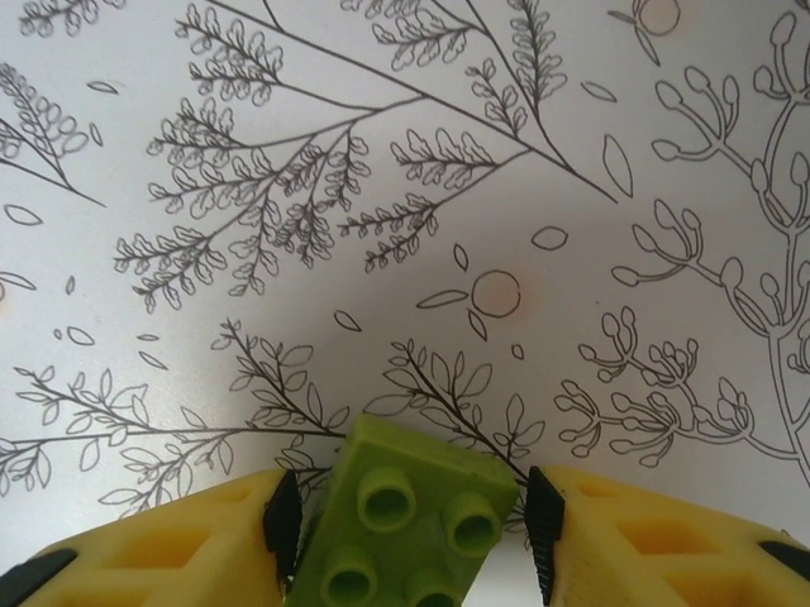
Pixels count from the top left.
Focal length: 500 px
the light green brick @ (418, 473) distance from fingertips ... 0.011 meters
